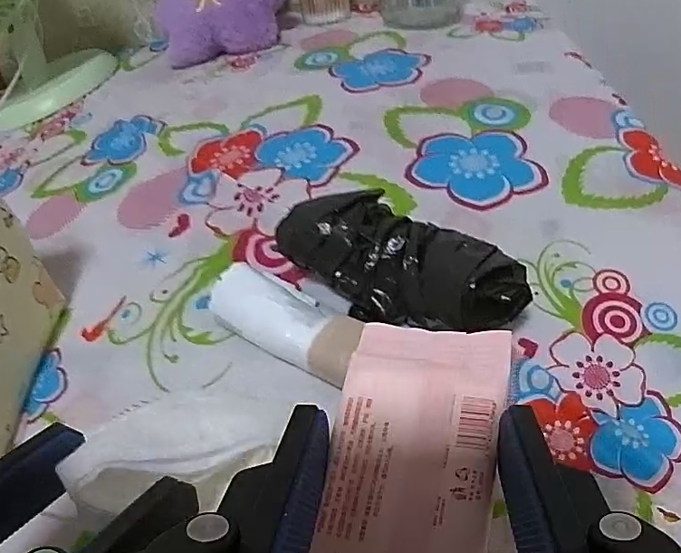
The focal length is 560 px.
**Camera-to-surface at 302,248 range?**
23.8 cm

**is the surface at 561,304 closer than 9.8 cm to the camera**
No

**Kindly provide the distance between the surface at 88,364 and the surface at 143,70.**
42.8 cm

